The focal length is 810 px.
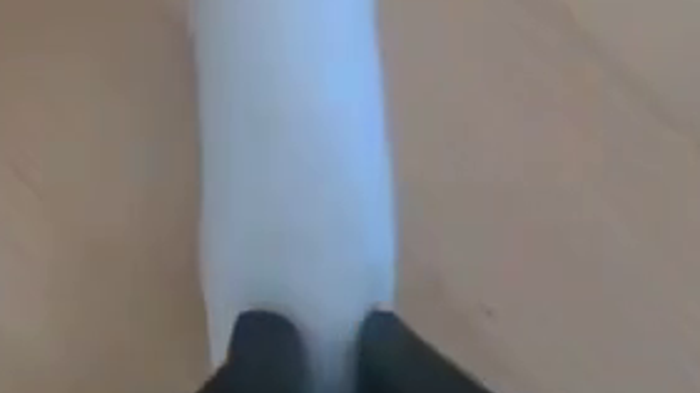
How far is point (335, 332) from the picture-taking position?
108 millimetres

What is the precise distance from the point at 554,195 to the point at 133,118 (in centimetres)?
6.6

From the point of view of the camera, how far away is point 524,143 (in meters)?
0.132

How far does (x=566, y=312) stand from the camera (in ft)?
0.425

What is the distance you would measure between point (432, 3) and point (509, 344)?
54 millimetres

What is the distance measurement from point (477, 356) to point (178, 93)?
0.061 metres

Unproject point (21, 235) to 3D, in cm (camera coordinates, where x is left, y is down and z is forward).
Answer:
(4.9, 0.6, 11.6)

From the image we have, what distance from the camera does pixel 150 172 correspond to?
121 millimetres

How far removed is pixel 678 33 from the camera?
13.9 centimetres

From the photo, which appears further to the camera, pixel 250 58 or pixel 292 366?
pixel 250 58

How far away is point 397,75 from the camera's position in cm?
13.0

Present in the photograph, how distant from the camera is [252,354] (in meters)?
0.090

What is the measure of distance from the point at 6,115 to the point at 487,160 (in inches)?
2.92

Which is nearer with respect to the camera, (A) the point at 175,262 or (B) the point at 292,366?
(B) the point at 292,366

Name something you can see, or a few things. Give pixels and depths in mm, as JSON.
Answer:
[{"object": "white cylinder", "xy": [290, 108], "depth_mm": 118}]

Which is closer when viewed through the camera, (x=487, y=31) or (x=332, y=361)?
(x=332, y=361)

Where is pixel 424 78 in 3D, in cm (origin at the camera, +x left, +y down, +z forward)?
(-1.1, -1.8, 13.0)

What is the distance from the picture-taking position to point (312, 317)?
0.109 meters
